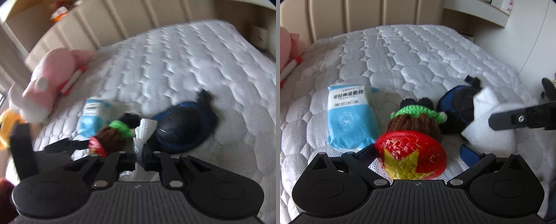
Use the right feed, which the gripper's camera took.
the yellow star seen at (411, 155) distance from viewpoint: 10.5cm
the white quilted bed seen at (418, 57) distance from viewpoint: 32.4cm
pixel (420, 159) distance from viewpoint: 10.4cm
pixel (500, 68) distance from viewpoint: 35.7cm
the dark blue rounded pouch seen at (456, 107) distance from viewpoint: 20.3cm
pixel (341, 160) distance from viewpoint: 8.0cm
